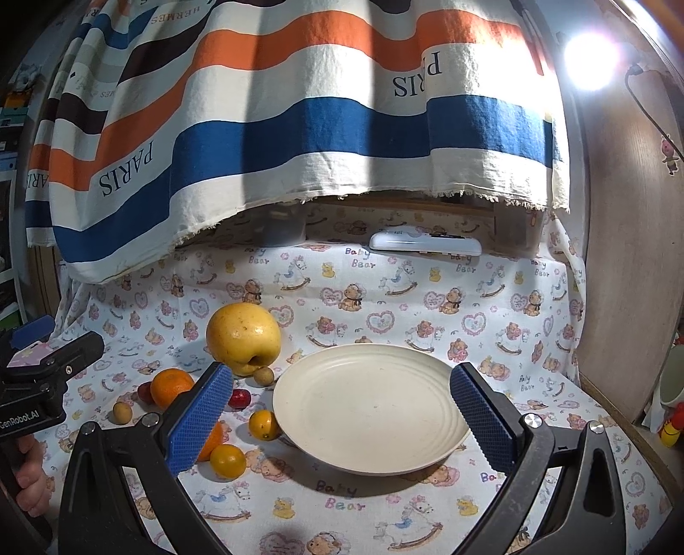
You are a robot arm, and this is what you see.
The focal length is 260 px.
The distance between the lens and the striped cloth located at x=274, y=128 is 0.253 m.
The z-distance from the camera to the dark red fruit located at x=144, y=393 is 0.208 m.
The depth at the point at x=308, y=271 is 0.322 m.
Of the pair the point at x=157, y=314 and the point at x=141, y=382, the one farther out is the point at x=157, y=314.
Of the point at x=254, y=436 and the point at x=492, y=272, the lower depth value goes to the point at x=254, y=436.
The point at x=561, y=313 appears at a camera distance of 0.304 m.
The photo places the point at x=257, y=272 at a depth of 0.327 m.
